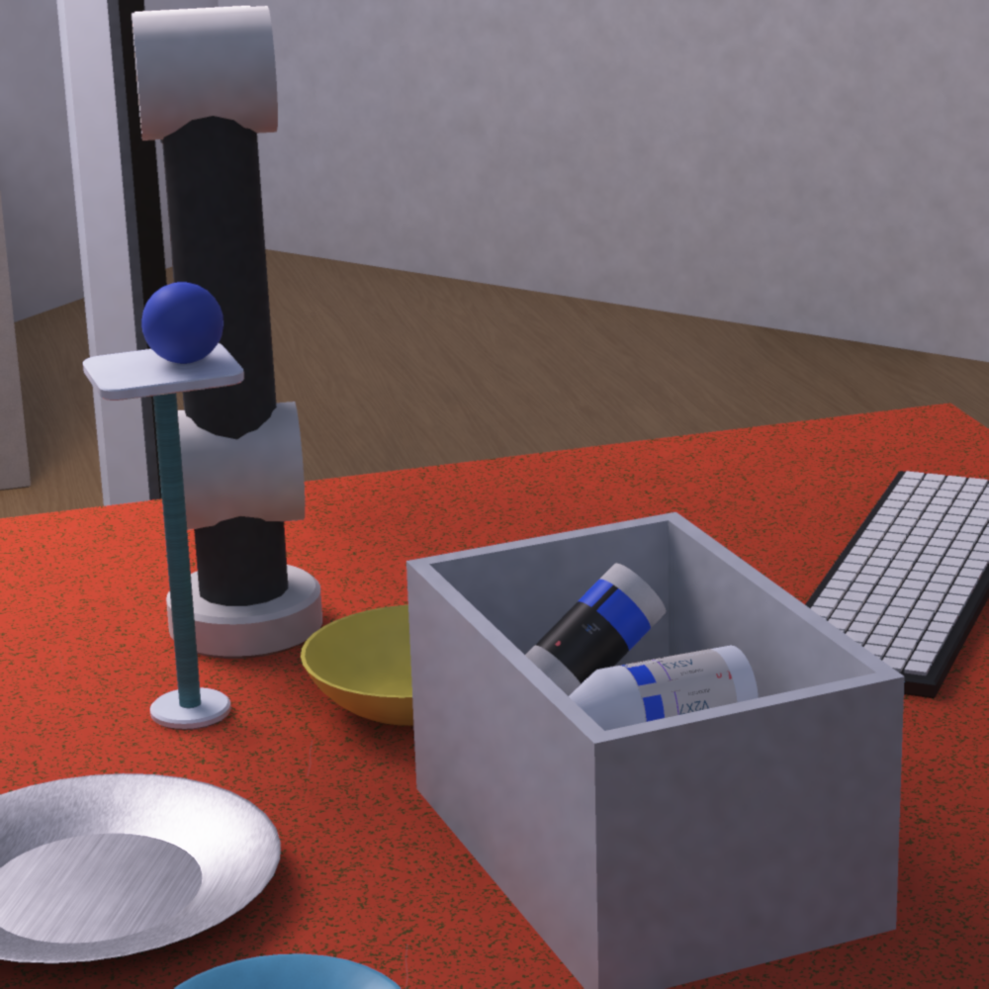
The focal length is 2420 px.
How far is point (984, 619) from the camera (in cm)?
191.0
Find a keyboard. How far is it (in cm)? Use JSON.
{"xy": [914, 577], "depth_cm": 195.1}
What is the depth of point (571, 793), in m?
1.396
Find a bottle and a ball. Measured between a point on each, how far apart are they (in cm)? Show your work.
Bottle: at (597, 629), depth ~ 156.5 cm
Ball: at (182, 322), depth ~ 166.5 cm
Offset across the image ~ 34.9 cm
Depth offset = 166.5 - 156.5 = 10.0 cm
Straight-line distance = sqrt(offset across the image**2 + depth offset**2) = sqrt(34.9**2 + 10.0**2) = 36.3 cm
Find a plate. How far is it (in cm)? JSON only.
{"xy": [125, 864], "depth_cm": 157.4}
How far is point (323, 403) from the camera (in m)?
4.540
